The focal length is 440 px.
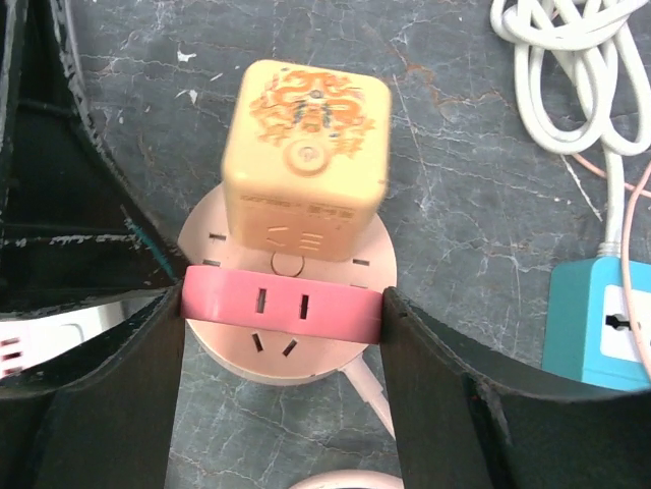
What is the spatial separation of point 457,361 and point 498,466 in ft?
0.075

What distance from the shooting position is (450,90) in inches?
10.34

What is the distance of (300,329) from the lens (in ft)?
0.417

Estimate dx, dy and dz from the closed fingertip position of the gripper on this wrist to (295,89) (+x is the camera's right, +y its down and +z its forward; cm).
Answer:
(0.4, -7.1, 0.3)

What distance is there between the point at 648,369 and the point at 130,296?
22.6 centimetres

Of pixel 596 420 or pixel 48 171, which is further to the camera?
pixel 48 171

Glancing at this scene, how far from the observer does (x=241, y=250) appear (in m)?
0.184

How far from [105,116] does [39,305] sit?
0.143 m

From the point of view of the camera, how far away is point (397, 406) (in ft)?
0.407

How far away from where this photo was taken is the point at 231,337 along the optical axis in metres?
0.178

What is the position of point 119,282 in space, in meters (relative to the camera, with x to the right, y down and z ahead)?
(-0.075, 0.014, 0.154)

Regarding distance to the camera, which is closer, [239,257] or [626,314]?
[239,257]

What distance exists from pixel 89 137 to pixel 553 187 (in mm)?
240

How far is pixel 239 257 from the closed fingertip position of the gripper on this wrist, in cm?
4.3

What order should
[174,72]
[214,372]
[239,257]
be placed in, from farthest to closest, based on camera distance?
[174,72]
[214,372]
[239,257]

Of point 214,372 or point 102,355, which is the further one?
point 214,372

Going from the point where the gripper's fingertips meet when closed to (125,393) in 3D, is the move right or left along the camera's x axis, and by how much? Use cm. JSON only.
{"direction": "left", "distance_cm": 2.6}

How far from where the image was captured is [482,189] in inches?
10.01

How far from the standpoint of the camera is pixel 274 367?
0.180 metres

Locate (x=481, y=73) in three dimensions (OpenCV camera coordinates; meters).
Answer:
(0.091, -0.101, 0.267)

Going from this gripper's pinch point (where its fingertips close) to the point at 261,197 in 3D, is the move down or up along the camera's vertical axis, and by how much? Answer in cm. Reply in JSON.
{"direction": "up", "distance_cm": 3.2}

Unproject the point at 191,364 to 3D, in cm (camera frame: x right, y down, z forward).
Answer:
(-6.8, 6.1, 21.8)

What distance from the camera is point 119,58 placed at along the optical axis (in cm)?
24.1

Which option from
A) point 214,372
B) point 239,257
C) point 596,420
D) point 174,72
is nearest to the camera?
point 596,420

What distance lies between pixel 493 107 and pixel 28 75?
0.236 m

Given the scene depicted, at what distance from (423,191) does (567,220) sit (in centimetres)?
8.3

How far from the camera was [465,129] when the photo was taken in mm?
259
